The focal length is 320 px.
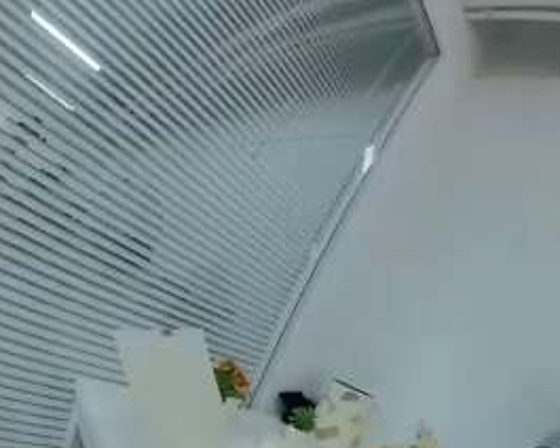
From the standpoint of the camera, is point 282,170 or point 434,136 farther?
point 434,136

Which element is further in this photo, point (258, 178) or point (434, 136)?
point (434, 136)

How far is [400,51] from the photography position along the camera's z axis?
1.243 metres

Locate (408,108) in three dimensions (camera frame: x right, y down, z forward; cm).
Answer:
(48.9, -49.4, 126.3)

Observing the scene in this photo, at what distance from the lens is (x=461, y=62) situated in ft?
4.939

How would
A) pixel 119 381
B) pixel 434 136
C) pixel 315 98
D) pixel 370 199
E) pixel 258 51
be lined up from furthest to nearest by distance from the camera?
pixel 434 136 → pixel 370 199 → pixel 315 98 → pixel 258 51 → pixel 119 381

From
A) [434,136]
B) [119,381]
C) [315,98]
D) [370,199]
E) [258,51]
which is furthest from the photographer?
[434,136]

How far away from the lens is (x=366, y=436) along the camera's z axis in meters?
0.824

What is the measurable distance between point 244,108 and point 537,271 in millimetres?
996

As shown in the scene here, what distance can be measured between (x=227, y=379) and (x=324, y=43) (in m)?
0.984

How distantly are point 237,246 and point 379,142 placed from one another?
26.52 inches

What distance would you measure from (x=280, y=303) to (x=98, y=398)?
1.904ft

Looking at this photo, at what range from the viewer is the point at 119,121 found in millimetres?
680

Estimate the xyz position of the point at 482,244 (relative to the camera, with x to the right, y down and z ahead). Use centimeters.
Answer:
(70.5, 3.5, 98.9)

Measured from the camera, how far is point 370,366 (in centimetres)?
99.0

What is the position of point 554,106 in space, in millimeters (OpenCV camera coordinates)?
(1180, -653, 1161)

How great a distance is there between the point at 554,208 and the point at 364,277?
76.4 centimetres

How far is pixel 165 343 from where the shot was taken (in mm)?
545

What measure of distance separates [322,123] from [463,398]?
0.969 meters

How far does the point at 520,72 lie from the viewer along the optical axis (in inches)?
55.73

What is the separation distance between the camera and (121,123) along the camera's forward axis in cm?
68.4

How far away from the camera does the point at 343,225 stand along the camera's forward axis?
109.5 centimetres
